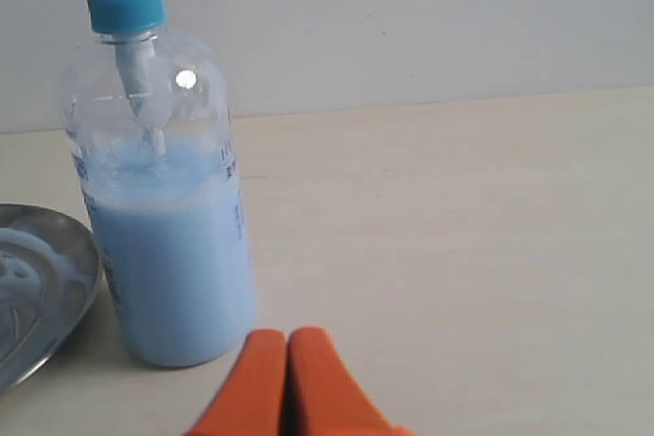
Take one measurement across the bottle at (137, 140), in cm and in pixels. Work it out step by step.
Actual span ≈ 8.0 cm
Opposite edges: (73, 150), (229, 127)
Apparent span = √((229 − 73)² + (150 − 127)²) = 158 px
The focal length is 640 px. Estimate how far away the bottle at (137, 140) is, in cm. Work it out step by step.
Depth = focal length × actual span ÷ apparent span = 640 × 8.0 ÷ 158 = 32.4 cm
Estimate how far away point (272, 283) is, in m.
0.439
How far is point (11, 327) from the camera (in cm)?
42.2
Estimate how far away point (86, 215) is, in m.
0.544
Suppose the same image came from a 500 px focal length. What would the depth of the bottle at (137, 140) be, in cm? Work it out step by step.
Depth = focal length × actual span ÷ apparent span = 500 × 8.0 ÷ 158 = 25.3 cm
